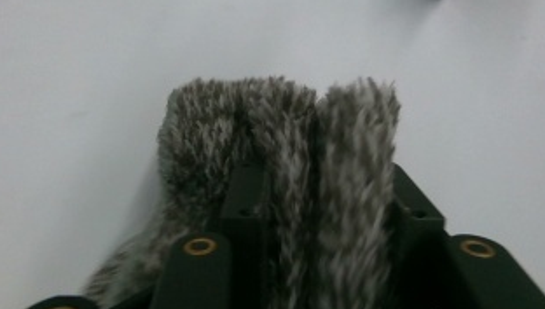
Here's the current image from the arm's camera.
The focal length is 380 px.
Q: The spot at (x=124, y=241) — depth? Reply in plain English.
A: The camera sees the spot at (x=124, y=241) at a depth of 16.5 centimetres.
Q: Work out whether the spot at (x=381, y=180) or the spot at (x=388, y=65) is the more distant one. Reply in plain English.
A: Between the spot at (x=381, y=180) and the spot at (x=388, y=65), the more distant from the lens is the spot at (x=388, y=65).
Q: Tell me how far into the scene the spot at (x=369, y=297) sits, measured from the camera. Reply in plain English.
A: The spot at (x=369, y=297) appears at a camera distance of 7.8 centimetres.
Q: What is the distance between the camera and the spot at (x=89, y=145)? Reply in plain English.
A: The picture puts the spot at (x=89, y=145) at a depth of 17.6 centimetres.
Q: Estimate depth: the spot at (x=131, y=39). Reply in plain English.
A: The scene depth at the spot at (x=131, y=39) is 19.2 centimetres.
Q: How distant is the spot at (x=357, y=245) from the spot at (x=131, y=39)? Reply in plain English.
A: A straight line from the spot at (x=131, y=39) to the spot at (x=357, y=245) would be 16.2 centimetres long.
